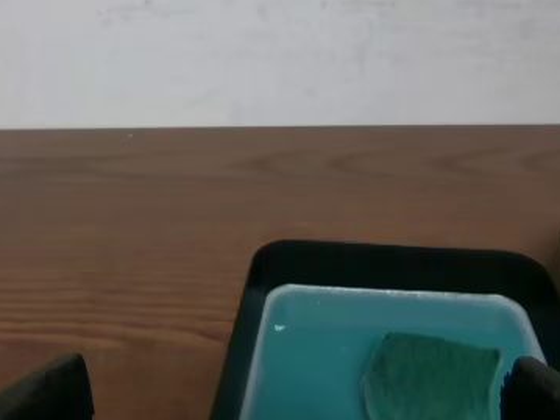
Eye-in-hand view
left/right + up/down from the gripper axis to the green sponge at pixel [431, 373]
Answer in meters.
You'd move 0.07 m to the right and 0.13 m down.
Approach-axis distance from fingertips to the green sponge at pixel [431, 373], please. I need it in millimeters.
134 mm in the pointing direction.
